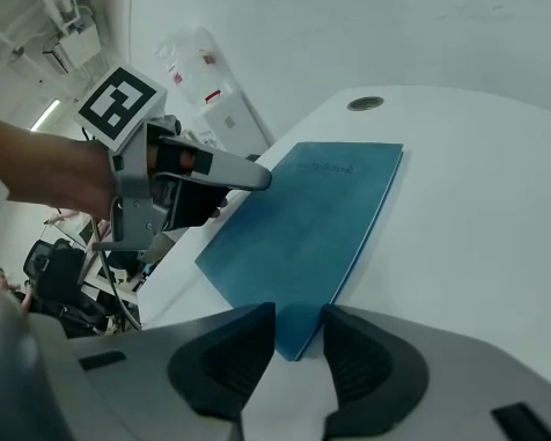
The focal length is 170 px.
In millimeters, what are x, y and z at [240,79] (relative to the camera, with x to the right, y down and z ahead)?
(-223, -810, 845)

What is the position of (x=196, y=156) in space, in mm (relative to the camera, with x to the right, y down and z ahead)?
(-73, -57, 149)

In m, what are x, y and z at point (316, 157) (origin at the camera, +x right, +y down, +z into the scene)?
(0.048, -0.076, 0.199)

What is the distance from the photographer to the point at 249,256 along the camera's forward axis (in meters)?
0.158

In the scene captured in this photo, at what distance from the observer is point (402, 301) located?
0.286ft

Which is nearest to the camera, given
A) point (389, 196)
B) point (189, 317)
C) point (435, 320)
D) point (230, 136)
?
point (435, 320)

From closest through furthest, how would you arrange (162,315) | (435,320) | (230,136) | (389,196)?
(435,320)
(389,196)
(162,315)
(230,136)

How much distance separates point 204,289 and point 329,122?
0.313 m

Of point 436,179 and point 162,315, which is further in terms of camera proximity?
point 162,315

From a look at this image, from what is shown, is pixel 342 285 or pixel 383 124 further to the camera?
pixel 383 124

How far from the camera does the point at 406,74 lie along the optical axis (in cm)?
32.8

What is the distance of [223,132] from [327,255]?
1074 mm

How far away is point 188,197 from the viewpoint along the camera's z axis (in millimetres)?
179

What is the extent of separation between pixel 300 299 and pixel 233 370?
0.205 feet

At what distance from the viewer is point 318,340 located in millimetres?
98

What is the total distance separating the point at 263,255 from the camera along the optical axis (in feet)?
0.497

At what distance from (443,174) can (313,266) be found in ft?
0.489

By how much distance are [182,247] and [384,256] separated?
0.259 meters

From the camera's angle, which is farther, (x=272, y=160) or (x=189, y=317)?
(x=272, y=160)

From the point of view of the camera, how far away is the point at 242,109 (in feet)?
3.186

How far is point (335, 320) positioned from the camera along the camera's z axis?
0.285 feet

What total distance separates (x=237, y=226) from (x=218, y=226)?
5.6cm

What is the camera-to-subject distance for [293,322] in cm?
11.0
